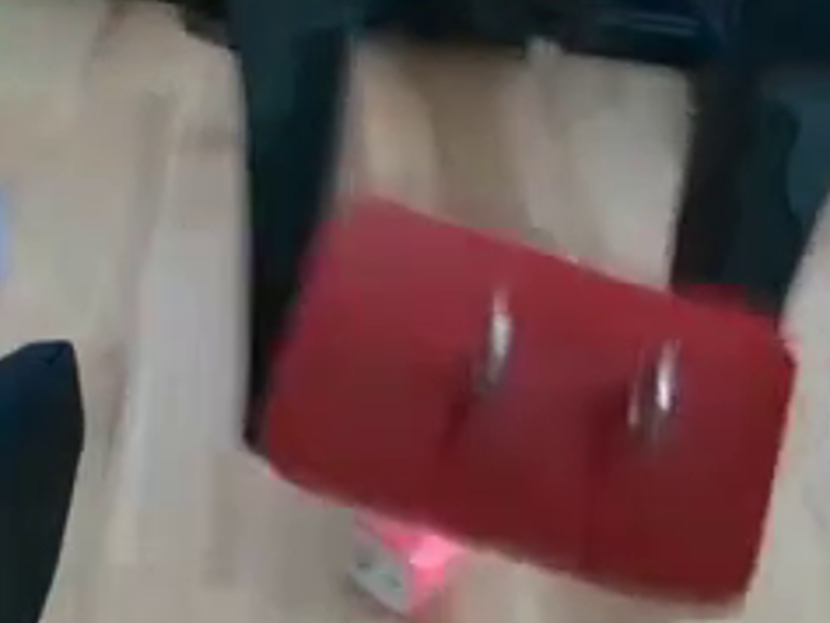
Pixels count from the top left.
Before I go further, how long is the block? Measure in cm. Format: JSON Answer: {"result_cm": 4.7}
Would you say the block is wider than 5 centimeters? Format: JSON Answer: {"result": false}
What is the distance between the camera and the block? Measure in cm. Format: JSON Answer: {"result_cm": 10.5}
